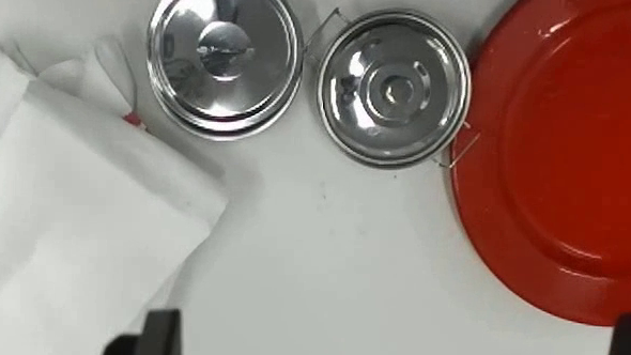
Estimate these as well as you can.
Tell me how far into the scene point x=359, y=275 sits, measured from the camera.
55.4 centimeters.

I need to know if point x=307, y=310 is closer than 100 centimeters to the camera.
Yes.

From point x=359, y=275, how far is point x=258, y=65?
16.4 centimeters.

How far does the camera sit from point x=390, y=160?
51.4 centimeters.

